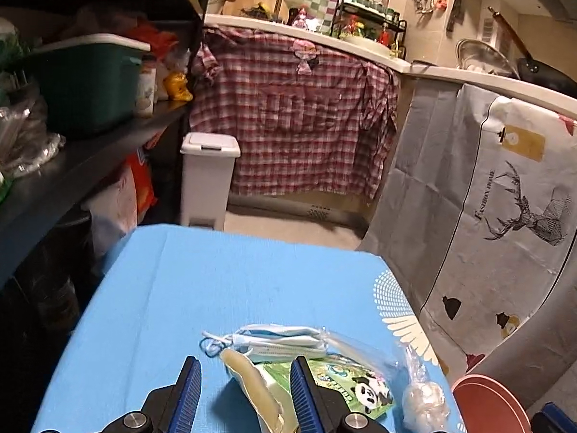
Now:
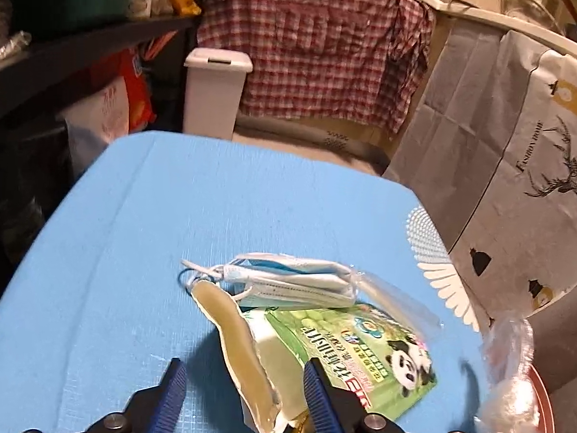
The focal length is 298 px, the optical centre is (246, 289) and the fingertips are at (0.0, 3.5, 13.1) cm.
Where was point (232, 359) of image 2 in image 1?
[252, 395]
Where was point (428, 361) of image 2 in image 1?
[385, 389]
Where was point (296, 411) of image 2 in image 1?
[290, 424]
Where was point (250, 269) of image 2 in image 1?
[250, 336]
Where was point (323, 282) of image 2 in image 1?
[302, 342]
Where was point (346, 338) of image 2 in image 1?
[321, 378]
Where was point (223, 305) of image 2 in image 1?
[240, 360]
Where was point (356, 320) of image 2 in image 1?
[328, 366]
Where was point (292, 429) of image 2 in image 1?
out of view
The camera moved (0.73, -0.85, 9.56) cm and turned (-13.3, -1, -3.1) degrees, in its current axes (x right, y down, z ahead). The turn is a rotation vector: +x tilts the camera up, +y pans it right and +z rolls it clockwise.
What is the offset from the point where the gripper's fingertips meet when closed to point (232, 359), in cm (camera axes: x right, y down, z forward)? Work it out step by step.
Match in image 1: (252, 395)
Lens distortion: too large to triangulate
Depth ≈ 13.4 cm
Right of the camera = (x − centre x) × depth / focal length = (232 − 246) × 13.4 / 298 = -0.6 cm
Down from the camera = (y − centre y) × depth / focal length = (359 − 289) × 13.4 / 298 = 3.1 cm
From the fingertips = (right, down, depth) − fingertips = (-0.6, 3.1, 13.4) − (0.0, 3.5, 13.1) = (-0.6, -0.4, 0.3) cm
Would the fingertips close on that exact spot? yes
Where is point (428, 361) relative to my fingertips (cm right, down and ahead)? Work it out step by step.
Match in image 1: (385, 389)
Lens distortion: too large to triangulate
Depth ≈ 19.7 cm
Right of the camera ≈ 14.2 cm
Down from the camera ≈ 5.6 cm
From the fingertips = (right, down, depth) − fingertips = (14.2, 5.6, 19.7) − (0.0, 3.5, 13.1) = (14.2, 2.1, 6.6) cm
Would the fingertips close on that exact spot? no
